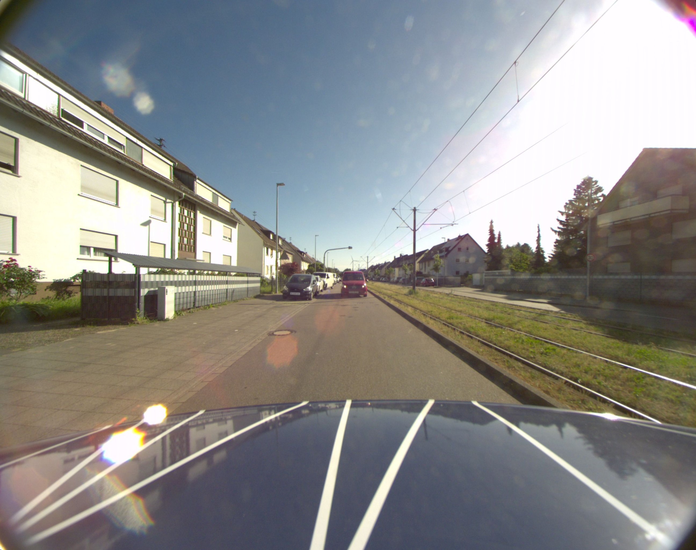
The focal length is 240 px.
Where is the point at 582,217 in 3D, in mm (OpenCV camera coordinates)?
(38454, -9871, 40262)

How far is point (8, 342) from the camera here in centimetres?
516

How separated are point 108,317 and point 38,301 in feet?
19.6

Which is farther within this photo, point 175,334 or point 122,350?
point 175,334

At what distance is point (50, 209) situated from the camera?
9496 mm

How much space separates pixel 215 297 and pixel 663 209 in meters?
29.5

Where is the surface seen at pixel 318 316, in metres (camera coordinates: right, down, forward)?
(-1.29, 1.60, 10.08)

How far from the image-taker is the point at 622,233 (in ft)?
70.1

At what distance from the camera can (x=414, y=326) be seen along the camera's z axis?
788cm

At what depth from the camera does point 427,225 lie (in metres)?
20.1

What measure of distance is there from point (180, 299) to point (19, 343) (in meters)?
3.53

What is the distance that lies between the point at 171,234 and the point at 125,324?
11.8 m

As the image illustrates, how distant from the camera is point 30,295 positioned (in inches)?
326

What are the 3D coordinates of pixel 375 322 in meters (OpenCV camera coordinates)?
(0.97, 1.65, 8.97)

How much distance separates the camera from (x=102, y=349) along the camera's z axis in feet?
16.2

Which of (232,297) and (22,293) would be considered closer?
(22,293)

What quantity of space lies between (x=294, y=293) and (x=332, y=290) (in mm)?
11955

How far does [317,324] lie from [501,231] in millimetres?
51628

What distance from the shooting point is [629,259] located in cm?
2072

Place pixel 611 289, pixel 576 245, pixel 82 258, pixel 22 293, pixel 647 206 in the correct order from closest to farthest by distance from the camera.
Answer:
pixel 22 293, pixel 82 258, pixel 611 289, pixel 647 206, pixel 576 245

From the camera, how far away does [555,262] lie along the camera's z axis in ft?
135

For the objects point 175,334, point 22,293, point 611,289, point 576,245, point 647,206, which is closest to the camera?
point 175,334
